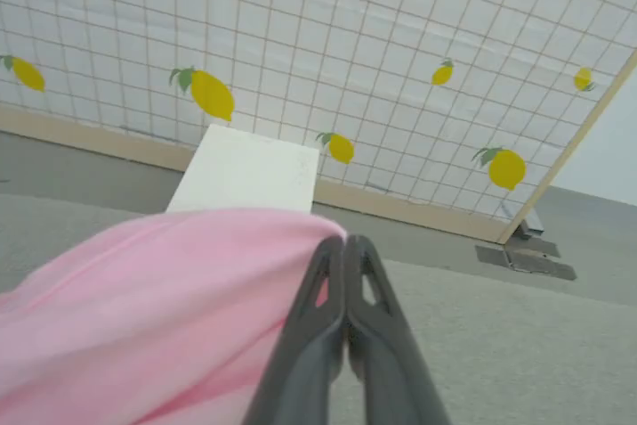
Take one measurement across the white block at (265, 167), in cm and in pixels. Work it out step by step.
Actual size ≈ 22.9 cm
Edges: (188, 167), (317, 167)
Size in the image = 317 − 188 = 129 px
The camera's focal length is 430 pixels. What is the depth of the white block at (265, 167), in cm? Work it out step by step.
Depth = focal length × actual size / size in the image = 430 × 22.9 / 129 = 76.3 cm
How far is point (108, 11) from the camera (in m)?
0.688
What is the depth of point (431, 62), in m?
0.720
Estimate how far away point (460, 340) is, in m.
0.347
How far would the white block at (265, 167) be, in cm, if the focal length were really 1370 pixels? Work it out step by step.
Depth = focal length × actual size / size in the image = 1370 × 22.9 / 129 = 243.2 cm
